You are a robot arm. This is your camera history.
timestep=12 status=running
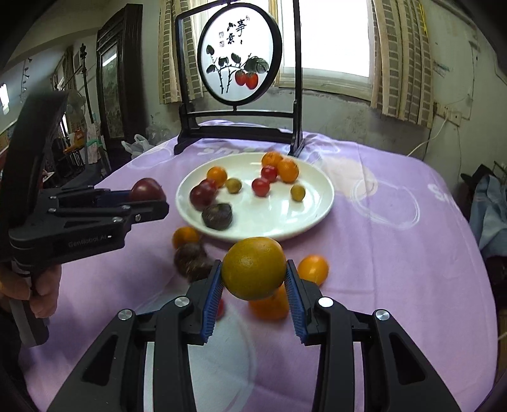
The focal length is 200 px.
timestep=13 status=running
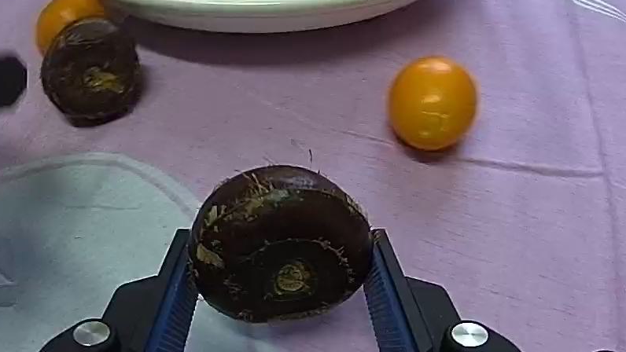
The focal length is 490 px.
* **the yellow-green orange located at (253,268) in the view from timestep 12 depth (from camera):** 10.2 cm
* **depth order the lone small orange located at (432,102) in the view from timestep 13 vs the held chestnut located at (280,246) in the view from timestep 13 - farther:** the lone small orange
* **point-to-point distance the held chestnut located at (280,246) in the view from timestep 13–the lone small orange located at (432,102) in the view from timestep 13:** 9.2 cm
